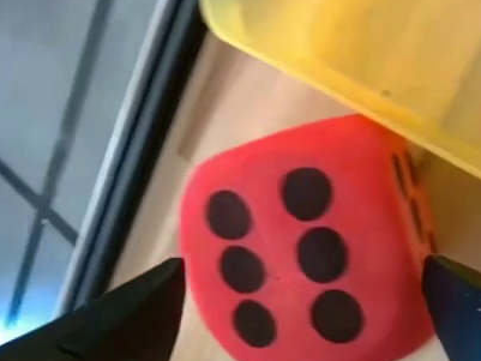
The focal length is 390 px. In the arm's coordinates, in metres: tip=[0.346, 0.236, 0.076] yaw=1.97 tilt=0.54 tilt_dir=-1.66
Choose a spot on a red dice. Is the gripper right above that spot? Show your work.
Red dice: pixel (306, 236)
Going straight down, the gripper lands at: (318, 264)
Offset right in the image: about -0.003 m
Offset up in the image: about 0.008 m
Image right, in the arm's axes = (cos(yaw), sin(yaw)) = (cos(1.97), sin(1.97)) = (-0.389, 0.921)
Image up, in the arm's axes = (-sin(yaw), cos(yaw)) = (-0.921, -0.389)
Move = offset right * image right + offset up * image up = -0.003 * (-0.389, 0.921) + 0.008 * (-0.921, -0.389) = (-0.006, -0.006) m
Goal = tip + move = (0.346, 0.236) + (-0.006, -0.006) = (0.340, 0.230) m
Distance to move = sqrt((-0.006)^2 + (-0.006)^2) = 0.008 m
Lined up (within 0.02 m)? 0.008 < 0.02, so yes
